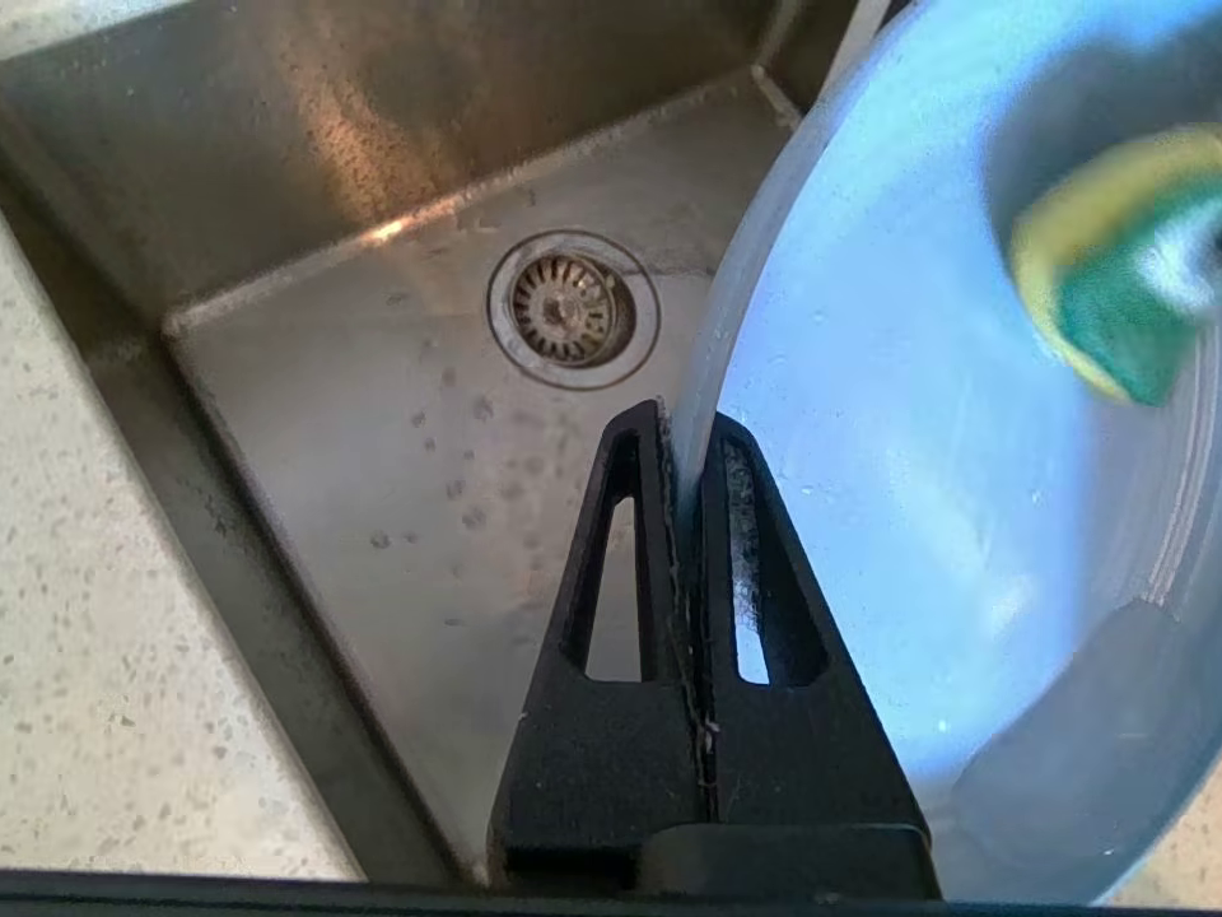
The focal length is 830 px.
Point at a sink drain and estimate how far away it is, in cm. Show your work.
Location: (569, 291)
Edges: (489, 310), (657, 310)
Size in the image = 657 - 489 = 168 px
True size ≈ 11.2 cm
Depth = focal length * true size / size in the image = 830 * 11.2 / 168 = 55.3 cm
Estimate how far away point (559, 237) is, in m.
0.554
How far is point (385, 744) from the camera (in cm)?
44.7
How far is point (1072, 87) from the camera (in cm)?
17.2
